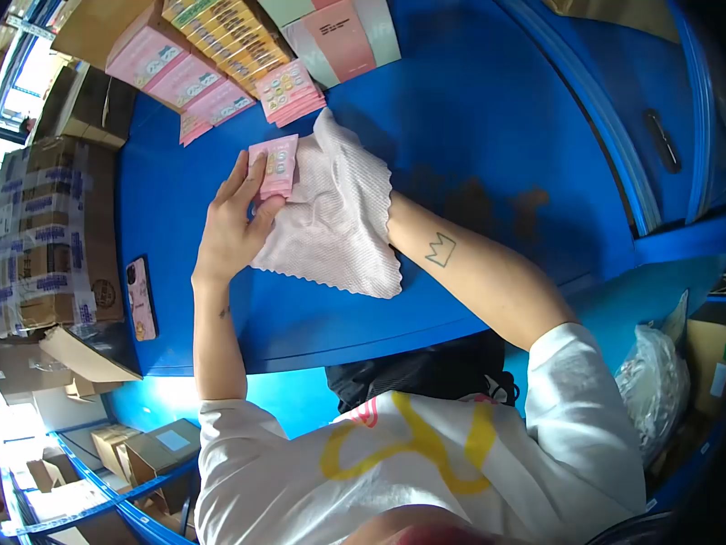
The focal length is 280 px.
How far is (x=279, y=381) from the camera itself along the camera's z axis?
4.830 feet

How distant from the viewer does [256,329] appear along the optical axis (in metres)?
0.370

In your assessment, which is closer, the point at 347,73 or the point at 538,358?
the point at 538,358

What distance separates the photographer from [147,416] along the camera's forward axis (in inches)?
64.89

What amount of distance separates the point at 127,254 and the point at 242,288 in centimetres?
34.8

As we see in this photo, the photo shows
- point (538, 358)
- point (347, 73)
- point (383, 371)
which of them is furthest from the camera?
point (383, 371)

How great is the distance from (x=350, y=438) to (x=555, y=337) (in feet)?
0.847

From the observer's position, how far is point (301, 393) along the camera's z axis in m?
1.394

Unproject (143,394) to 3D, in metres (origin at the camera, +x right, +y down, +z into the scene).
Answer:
(-1.994, 1.203, 1.814)

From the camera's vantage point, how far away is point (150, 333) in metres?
0.407

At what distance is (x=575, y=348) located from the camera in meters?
0.185

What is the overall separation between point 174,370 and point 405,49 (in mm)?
691

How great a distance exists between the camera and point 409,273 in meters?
0.307

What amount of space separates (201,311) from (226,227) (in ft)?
0.350

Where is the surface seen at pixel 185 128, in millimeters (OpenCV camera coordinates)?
(-319, -264, 385)

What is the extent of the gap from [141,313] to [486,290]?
0.576 metres

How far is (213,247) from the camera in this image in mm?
263

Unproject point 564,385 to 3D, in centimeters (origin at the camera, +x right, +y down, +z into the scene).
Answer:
(16.5, 9.2, 16.8)

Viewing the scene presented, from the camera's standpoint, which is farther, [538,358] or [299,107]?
[299,107]

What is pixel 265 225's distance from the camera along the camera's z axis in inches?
11.42

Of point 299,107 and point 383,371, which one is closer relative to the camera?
point 299,107

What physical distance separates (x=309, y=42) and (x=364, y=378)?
1.870 feet

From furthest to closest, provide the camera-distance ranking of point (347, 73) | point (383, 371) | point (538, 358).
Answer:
point (383, 371), point (347, 73), point (538, 358)
